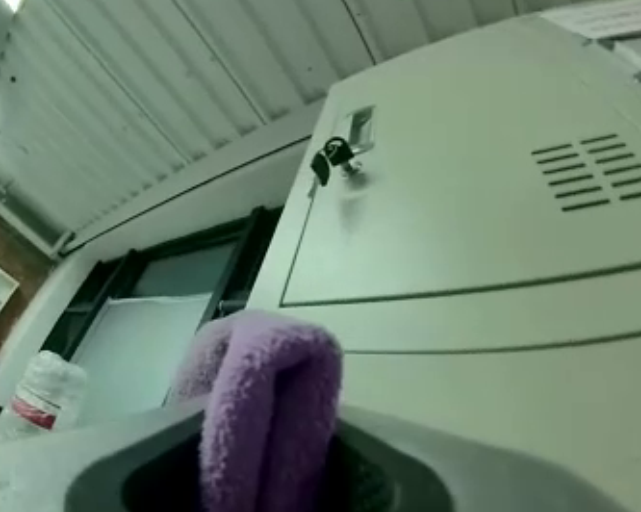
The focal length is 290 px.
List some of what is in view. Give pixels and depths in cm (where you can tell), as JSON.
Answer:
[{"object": "locker doors", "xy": [553, 208]}, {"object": "cloth", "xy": [266, 447], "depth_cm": 6.5}]

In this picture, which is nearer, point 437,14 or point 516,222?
point 516,222

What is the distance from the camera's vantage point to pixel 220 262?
1886mm

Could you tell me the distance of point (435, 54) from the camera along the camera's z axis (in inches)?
14.40

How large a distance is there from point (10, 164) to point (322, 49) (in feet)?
12.755

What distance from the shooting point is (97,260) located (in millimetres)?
3039

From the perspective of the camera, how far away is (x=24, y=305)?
2.729 meters

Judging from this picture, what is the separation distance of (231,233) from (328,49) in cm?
131.3

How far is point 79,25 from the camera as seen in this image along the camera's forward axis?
45.88 inches

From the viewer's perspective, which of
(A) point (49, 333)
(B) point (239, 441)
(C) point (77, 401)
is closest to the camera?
(B) point (239, 441)

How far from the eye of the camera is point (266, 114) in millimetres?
1649

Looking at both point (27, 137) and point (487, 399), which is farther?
point (27, 137)

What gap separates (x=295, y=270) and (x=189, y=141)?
2.062 m

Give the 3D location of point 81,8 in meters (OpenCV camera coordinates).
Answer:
(-1.403, -1.566, 1.077)

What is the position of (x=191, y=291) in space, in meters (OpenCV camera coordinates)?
(-0.861, 0.247, 1.824)

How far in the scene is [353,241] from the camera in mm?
207

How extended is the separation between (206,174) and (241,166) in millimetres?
324

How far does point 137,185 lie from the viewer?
7.530 feet
